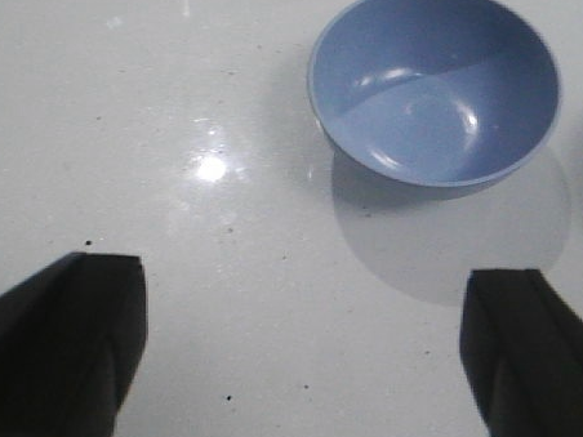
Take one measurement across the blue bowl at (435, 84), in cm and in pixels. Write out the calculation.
True span ≈ 13.0 cm
Edges: (315, 47), (553, 126)
Span in pixels = √((553 − 315)² + (126 − 47)²) = 251 px
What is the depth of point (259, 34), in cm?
42.3
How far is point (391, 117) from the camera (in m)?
0.39
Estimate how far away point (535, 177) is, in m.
0.37
